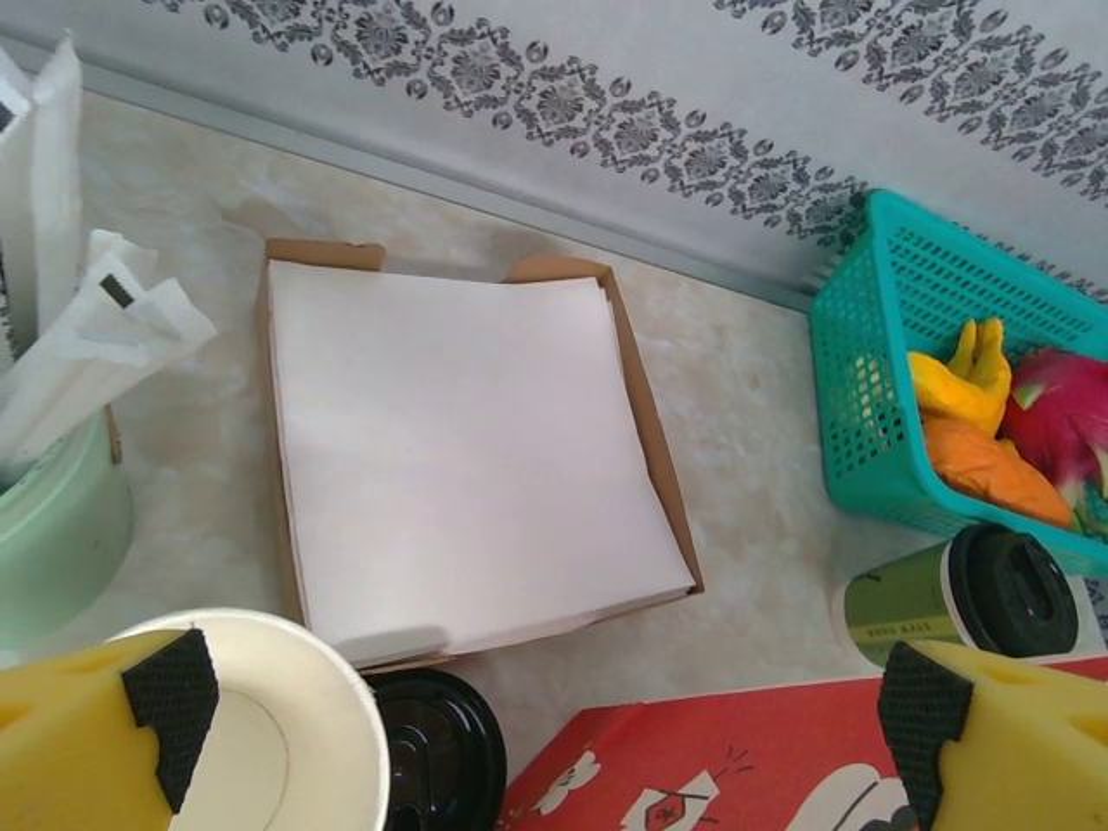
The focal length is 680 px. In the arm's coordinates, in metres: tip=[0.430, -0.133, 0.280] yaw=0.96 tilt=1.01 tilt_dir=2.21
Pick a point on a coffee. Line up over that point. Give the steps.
Coffee: pixel (972, 598)
Spot straight below the gripper: (351, 719)
Error right in the image: about 0.339 m
Error up in the image: about 0.077 m
Image right, in the arm's axes = (cos(yaw), sin(yaw)) = (cos(0.96), sin(0.96)) = (0.574, 0.819)
Image up, in the arm's axes = (-sin(yaw), cos(yaw)) = (-0.819, 0.574)
Move = error right * image right + error up * image up = 0.339 * (0.574, 0.819) + 0.077 * (-0.819, 0.574) = (0.132, 0.322) m
Target = tip + move = (0.430, -0.133) + (0.132, 0.322) = (0.562, 0.189) m
Distance to move = sqrt(0.132^2 + 0.322^2) = 0.348 m
Lined up before moving (within 0.02 m)? 0.348 >= 0.02, so no
